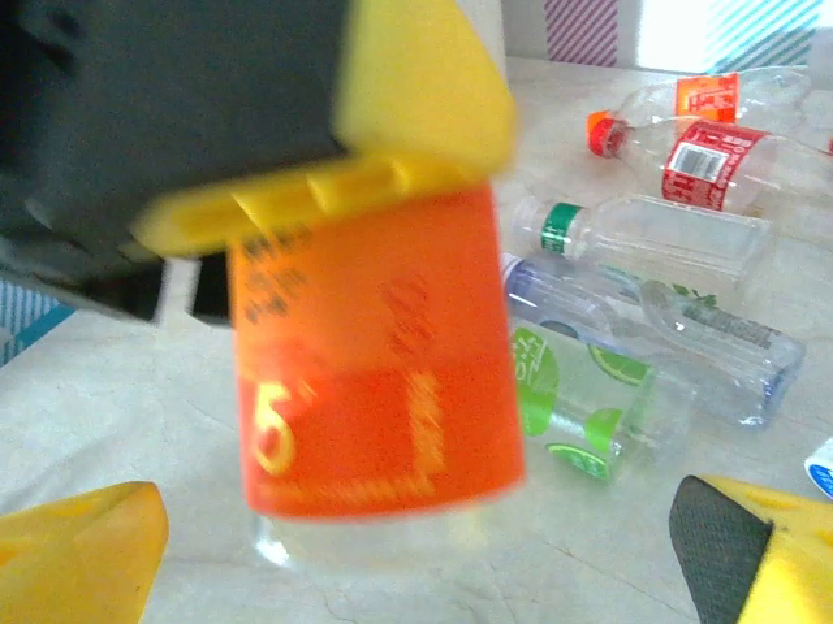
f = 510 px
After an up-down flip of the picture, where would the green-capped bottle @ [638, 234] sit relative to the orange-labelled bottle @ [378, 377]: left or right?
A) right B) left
A

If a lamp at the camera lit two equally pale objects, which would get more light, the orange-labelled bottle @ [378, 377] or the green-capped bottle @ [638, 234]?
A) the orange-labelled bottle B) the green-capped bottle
A

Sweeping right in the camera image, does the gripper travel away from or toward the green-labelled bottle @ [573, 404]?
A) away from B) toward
B

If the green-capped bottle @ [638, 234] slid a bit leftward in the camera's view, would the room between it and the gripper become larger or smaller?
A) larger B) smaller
B

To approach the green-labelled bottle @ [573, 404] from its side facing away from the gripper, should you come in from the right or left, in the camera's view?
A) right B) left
A

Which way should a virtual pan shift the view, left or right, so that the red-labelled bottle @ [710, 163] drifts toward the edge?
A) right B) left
B

